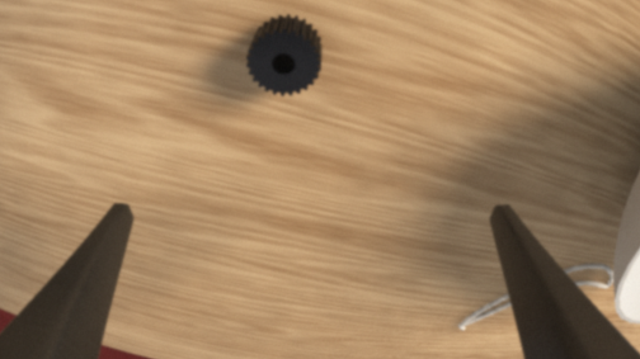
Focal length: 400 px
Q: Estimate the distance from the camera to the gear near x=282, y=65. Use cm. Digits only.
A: 13.9
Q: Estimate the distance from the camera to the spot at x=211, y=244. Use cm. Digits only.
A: 22.5
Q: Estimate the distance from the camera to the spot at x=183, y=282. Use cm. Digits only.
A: 25.6
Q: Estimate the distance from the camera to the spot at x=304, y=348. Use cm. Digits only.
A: 32.3
